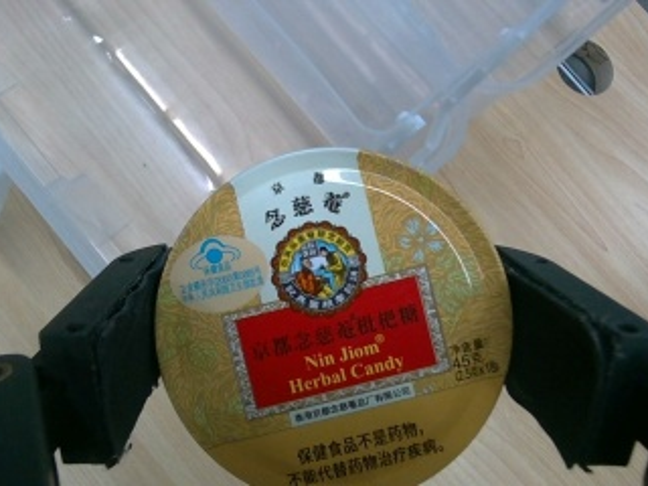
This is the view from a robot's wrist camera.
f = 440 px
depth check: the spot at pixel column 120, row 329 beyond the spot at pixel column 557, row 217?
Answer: No
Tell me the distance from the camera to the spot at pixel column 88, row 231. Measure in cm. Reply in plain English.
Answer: It's roughly 26.4 cm from the lens.
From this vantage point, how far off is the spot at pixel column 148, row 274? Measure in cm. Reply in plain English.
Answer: Its depth is about 8.2 cm.
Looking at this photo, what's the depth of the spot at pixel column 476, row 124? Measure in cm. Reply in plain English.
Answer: Depth: 33.7 cm.
